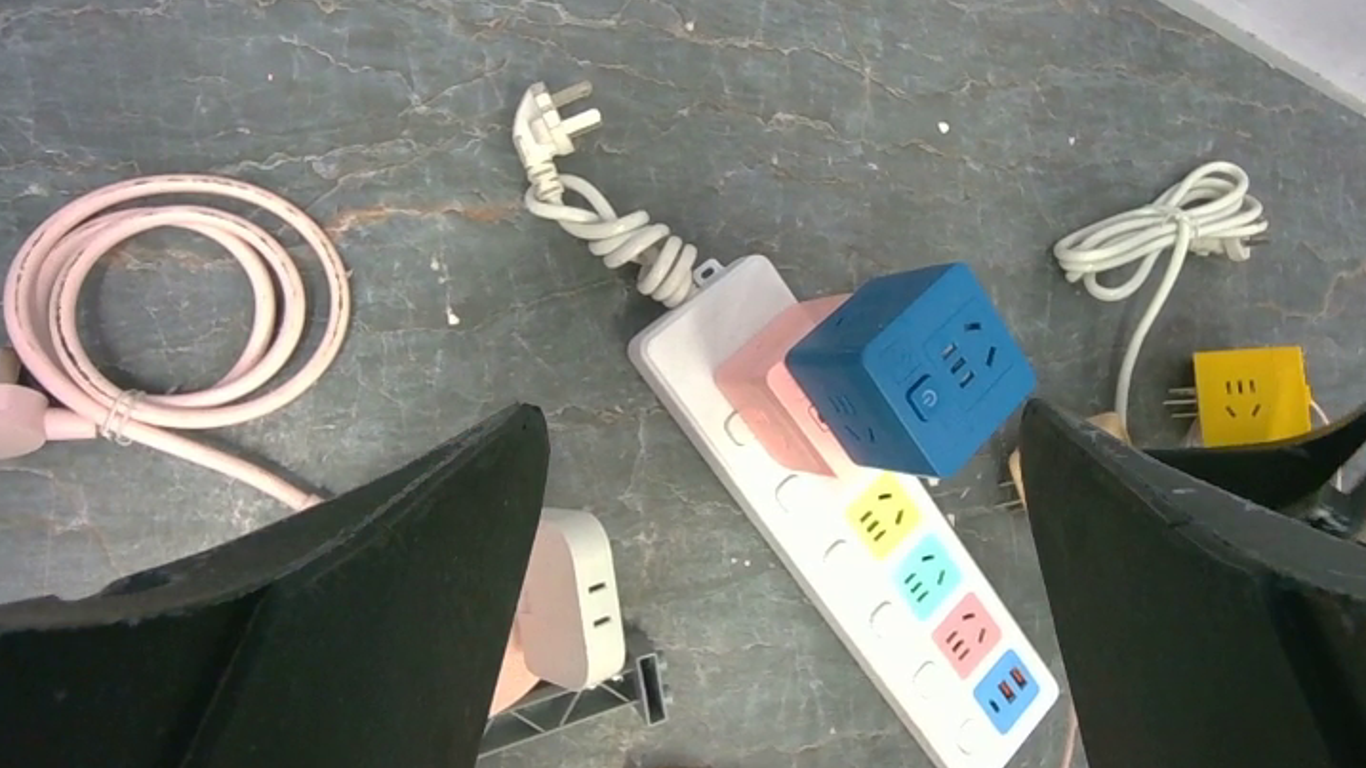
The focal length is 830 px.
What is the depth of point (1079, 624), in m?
0.119
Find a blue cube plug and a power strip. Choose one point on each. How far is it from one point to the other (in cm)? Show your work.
Blue cube plug: pixel (909, 368), depth ≈ 28.7 cm
Power strip: pixel (858, 534), depth ≈ 40.8 cm
Offset in the image plane ≈ 9.0 cm
Depth offset = 40.8 − 28.7 = 12.1 cm
Total distance = √(offset in the image plane² + depth offset²) = √(9.0² + 12.1²) = 15.1 cm
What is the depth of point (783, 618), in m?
0.421
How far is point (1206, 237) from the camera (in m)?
0.532
